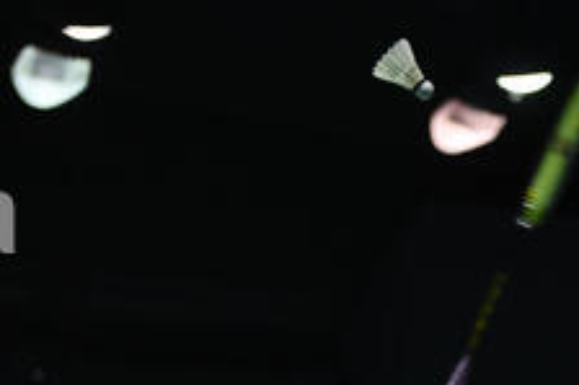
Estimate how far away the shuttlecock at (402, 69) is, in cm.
1198.4
